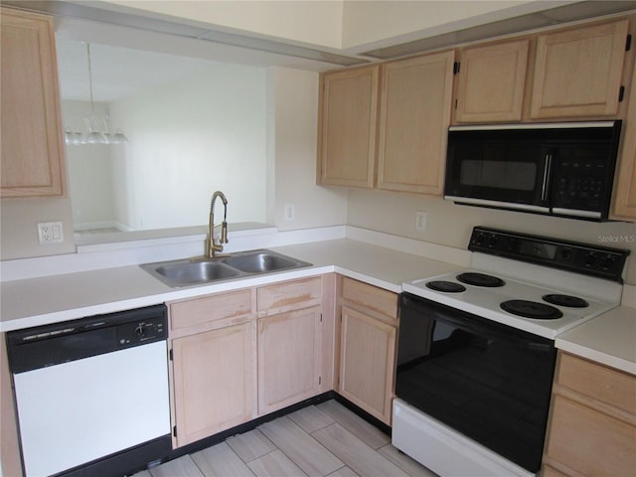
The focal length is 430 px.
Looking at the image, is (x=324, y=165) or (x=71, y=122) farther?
(x=71, y=122)

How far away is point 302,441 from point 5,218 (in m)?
1.88

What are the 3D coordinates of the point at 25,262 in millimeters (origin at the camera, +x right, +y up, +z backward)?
(-1414, -118, -2090)

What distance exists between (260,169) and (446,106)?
2133 millimetres

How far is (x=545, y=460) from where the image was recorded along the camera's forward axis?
1679mm

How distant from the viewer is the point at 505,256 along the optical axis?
7.52 feet

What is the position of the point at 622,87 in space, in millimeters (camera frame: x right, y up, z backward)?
(1140, 564, -1619)

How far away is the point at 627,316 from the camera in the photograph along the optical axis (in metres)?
1.80

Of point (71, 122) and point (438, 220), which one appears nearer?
point (438, 220)

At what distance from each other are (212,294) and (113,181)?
823cm

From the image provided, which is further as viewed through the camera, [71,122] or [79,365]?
[71,122]

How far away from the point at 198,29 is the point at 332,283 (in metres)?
1.52

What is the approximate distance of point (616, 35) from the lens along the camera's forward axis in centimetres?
162

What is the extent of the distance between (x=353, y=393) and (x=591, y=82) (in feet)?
6.45

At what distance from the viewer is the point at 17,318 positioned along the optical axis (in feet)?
5.35

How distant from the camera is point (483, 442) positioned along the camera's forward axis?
1893 mm

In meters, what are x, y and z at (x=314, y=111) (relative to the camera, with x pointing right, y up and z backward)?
(-0.02, 0.90, -3.07)

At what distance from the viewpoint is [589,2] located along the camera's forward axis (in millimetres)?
1573

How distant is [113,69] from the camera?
487 cm

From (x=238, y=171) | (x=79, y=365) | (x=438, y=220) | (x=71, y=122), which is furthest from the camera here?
(x=71, y=122)

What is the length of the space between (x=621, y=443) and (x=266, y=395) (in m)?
1.64

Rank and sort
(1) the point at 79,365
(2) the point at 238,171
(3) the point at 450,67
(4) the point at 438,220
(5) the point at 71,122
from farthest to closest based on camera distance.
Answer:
(5) the point at 71,122, (2) the point at 238,171, (4) the point at 438,220, (3) the point at 450,67, (1) the point at 79,365

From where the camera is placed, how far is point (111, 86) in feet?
21.1
